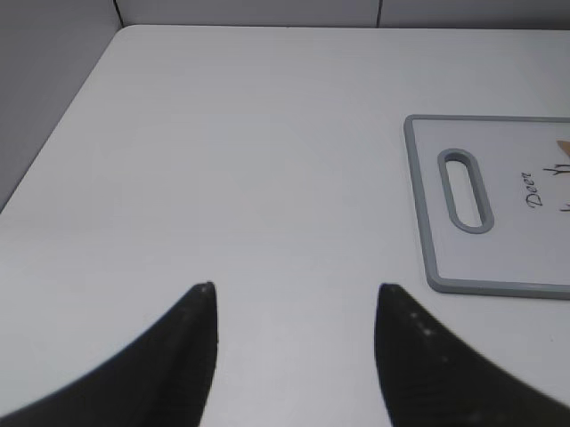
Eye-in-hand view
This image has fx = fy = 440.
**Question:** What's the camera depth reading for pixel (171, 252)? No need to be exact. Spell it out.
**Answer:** three hundred ninety-three millimetres

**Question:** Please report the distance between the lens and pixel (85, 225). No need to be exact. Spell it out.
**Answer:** four hundred sixteen millimetres

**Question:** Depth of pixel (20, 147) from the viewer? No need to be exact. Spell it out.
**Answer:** four hundred fifty-four millimetres

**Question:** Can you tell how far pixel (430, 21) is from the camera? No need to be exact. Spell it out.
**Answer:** six hundred thirty-six millimetres

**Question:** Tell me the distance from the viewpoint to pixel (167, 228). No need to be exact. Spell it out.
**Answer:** four hundred eleven millimetres

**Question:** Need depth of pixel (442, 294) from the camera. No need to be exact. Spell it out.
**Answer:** three hundred sixty-one millimetres

